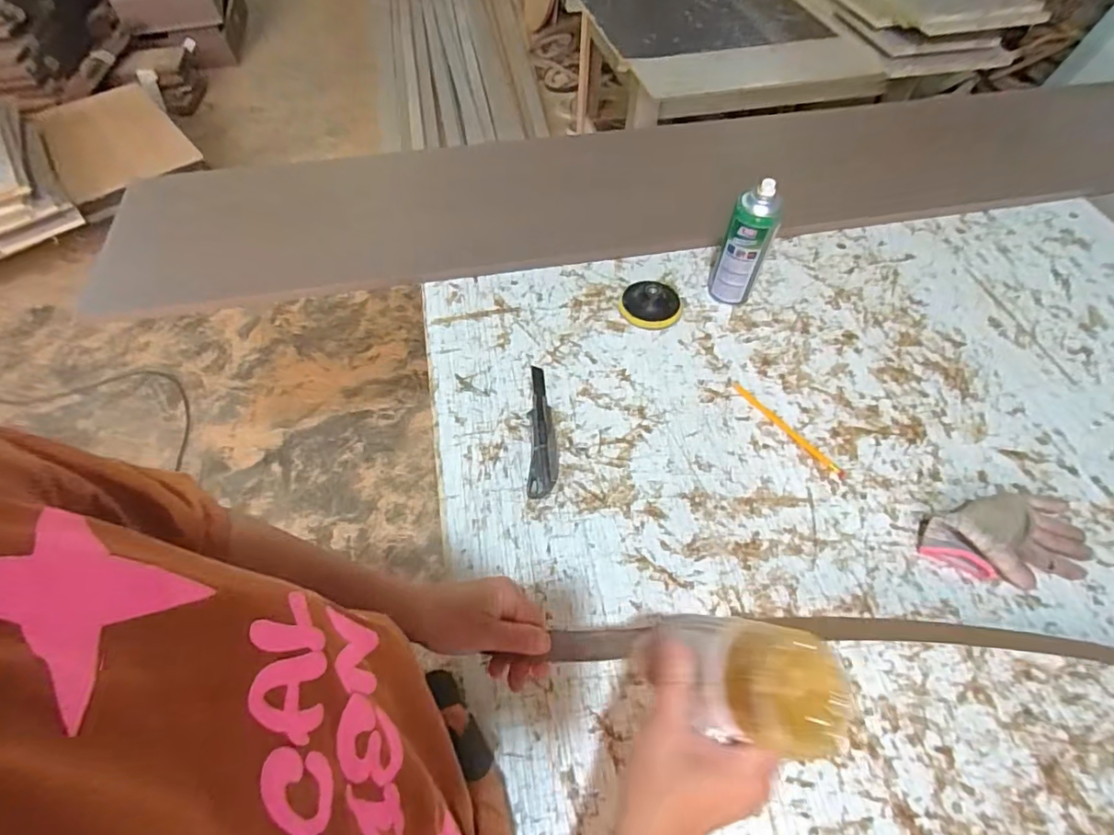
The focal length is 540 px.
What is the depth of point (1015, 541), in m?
0.561
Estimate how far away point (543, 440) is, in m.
0.641
